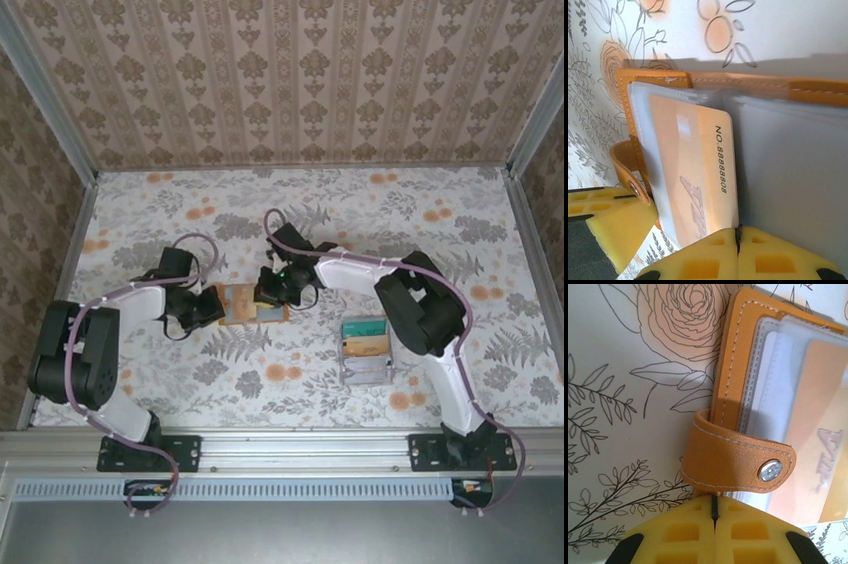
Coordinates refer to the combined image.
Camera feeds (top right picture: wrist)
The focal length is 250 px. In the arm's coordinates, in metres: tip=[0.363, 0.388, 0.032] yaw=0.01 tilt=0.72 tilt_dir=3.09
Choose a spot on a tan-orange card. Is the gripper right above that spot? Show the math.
Tan-orange card: pixel (691, 167)
Going straight down, the gripper lands at: (762, 219)
Gap right in the picture ~ -0.026 m
Gap up in the picture ~ 0.021 m
Picture right, in the arm's axes = (cos(yaw), sin(yaw)) = (cos(0.01), sin(0.01)) = (1.000, 0.010)
Picture up, in the arm's axes = (-sin(yaw), cos(yaw)) = (-0.010, 1.000)
Move = gap right * picture right + gap up * picture up = -0.026 * (1.000, 0.010) + 0.021 * (-0.010, 1.000) = (-0.026, 0.021) m
New position = tip + move = (0.363, 0.388) + (-0.026, 0.021) = (0.337, 0.409) m
Distance to move = sqrt((-0.026)**2 + 0.021**2) = 0.033 m
Lined up (within 0.02 m)? 0.033 >= 0.02, so no
